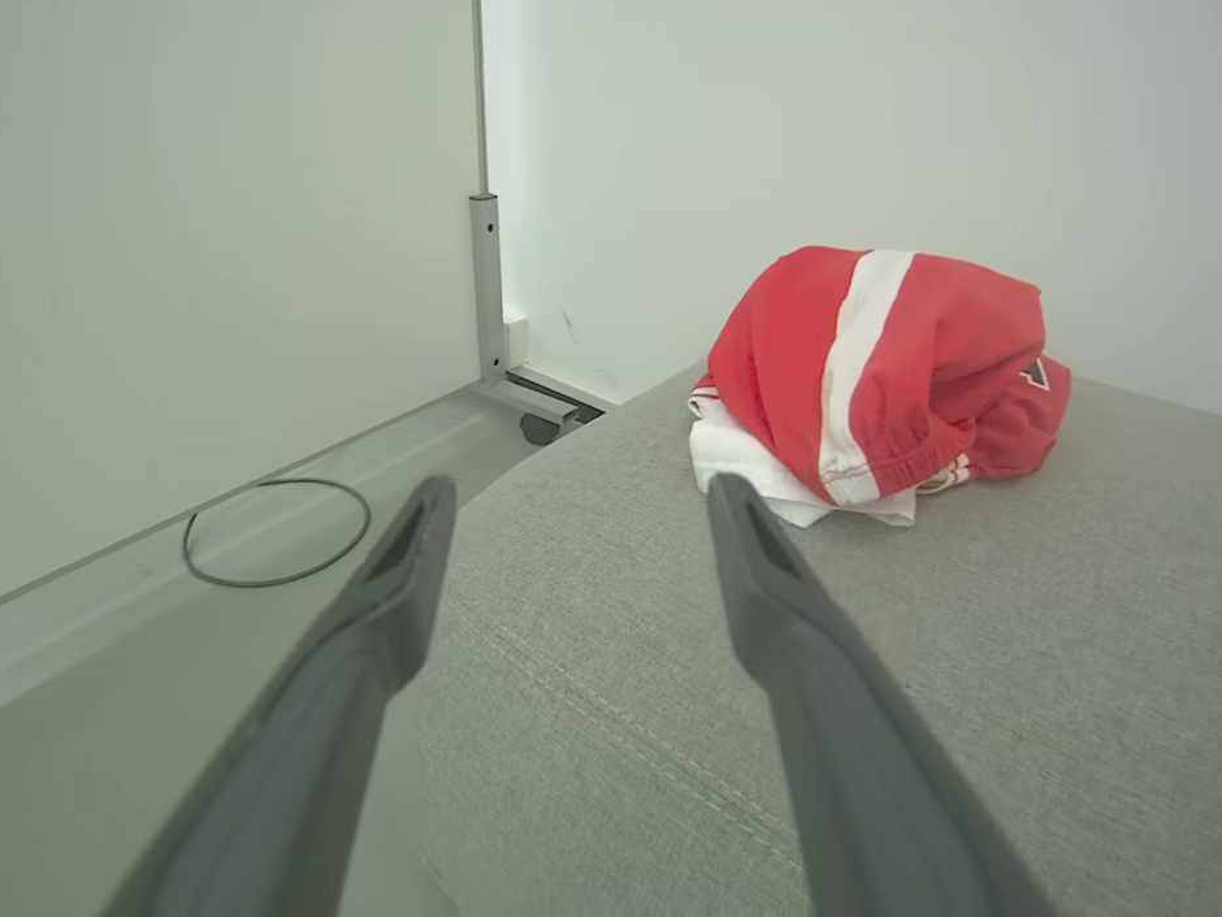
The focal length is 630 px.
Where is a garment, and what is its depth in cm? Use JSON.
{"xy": [882, 375], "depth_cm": 26.2}
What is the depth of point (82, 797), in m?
0.53
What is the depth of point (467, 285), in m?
0.97
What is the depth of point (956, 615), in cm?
26.2
